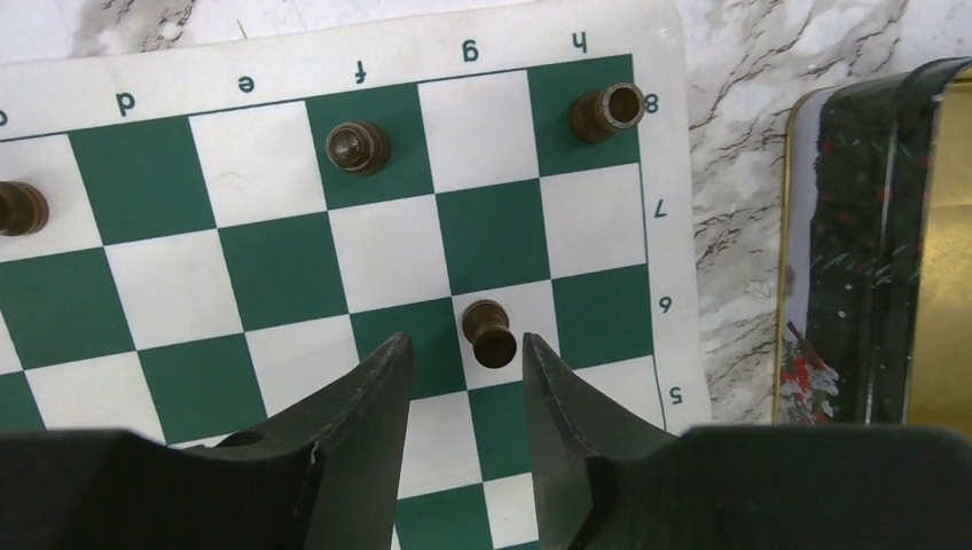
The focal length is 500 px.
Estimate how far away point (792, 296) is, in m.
0.190
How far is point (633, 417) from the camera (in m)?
0.085
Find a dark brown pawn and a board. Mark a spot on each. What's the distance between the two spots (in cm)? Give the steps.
Dark brown pawn: at (25, 211), depth ~ 15.2 cm
Board: at (227, 264), depth ~ 16.9 cm
Gap across the image ~ 5.7 cm
Depth gap = 16.9 - 15.2 = 1.7 cm
Total distance = sqrt(gap across the image**2 + depth gap**2) = sqrt(5.7**2 + 1.7**2) = 5.9 cm
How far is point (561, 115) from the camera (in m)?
0.172
